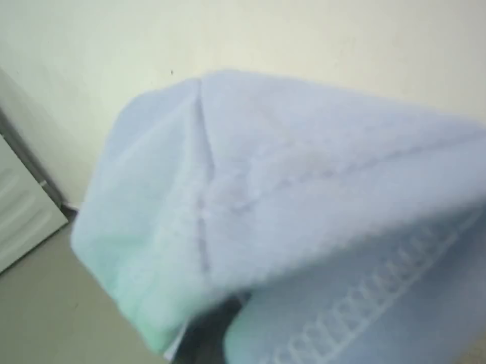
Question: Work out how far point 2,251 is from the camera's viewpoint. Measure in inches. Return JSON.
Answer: {"estimate_in": 40.8}

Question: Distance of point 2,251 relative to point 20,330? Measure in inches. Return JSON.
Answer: {"estimate_in": 15.2}

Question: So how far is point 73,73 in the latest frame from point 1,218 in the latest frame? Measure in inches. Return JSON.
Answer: {"estimate_in": 29.0}

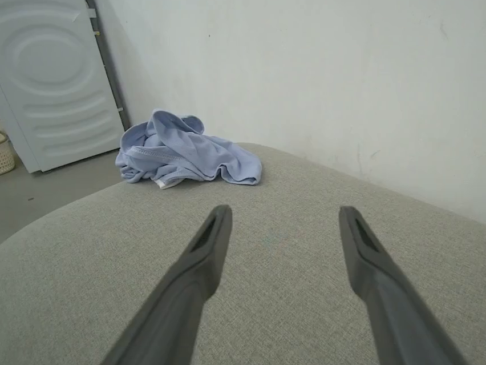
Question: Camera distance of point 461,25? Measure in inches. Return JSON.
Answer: {"estimate_in": 13.9}

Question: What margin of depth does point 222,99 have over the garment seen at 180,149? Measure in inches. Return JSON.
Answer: {"estimate_in": 17.9}

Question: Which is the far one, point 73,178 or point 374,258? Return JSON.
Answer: {"estimate": "point 73,178"}

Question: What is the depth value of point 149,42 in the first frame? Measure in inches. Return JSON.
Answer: {"estimate_in": 18.8}

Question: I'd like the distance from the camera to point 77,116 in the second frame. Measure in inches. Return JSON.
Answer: {"estimate_in": 60.5}

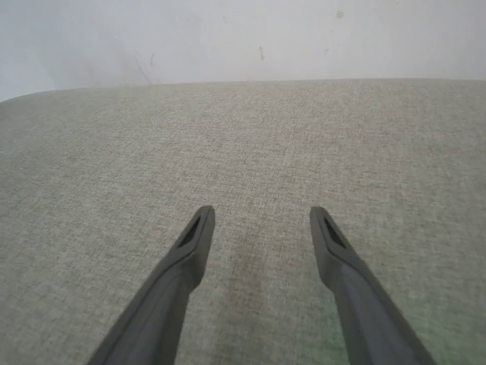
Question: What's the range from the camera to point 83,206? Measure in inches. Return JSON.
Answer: {"estimate_in": 6.3}

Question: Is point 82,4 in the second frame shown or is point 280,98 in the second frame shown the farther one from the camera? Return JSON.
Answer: {"estimate": "point 82,4 in the second frame shown"}

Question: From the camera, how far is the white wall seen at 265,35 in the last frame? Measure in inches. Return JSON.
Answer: {"estimate_in": 15.6}

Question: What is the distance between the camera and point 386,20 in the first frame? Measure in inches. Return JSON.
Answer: {"estimate_in": 10.3}

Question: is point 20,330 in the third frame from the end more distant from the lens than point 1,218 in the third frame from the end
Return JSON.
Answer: {"estimate": false}

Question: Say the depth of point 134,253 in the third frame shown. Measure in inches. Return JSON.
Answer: {"estimate_in": 5.0}

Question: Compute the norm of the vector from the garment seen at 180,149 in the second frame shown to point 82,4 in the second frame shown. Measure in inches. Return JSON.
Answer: {"estimate_in": 54.4}

